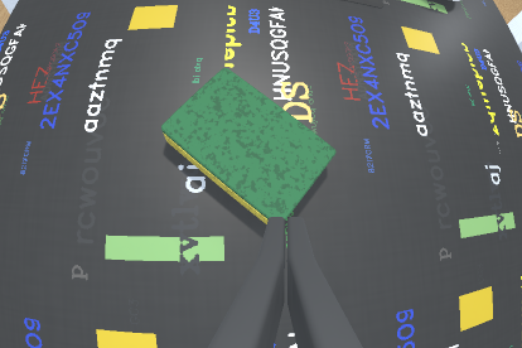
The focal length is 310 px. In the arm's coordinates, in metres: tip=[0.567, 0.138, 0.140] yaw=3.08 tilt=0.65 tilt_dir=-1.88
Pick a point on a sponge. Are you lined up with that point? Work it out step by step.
Sponge: pixel (249, 145)
Where the gripper would land if it went straight down: (258, 253)
Gap right in the image ≈ -0.011 m
Gap up in the image ≈ 0.074 m
Image right, in the arm's axes = (cos(yaw), sin(yaw)) = (cos(3.08), sin(3.08)) = (-0.998, 0.062)
Image up, in the arm's axes = (-sin(yaw), cos(yaw)) = (-0.062, -0.998)
Move = gap right * image right + gap up * image up = -0.011 * (-0.998, 0.062) + 0.074 * (-0.062, -0.998) = (0.006, -0.075) m
Goal = tip + move = (0.567, 0.138) + (0.006, -0.075) = (0.573, 0.063) m
Length of the move = sqrt(0.006^2 + (-0.075)^2) = 0.075 m
Lined up (within 0.02 m)? 0.075 >= 0.02, so no
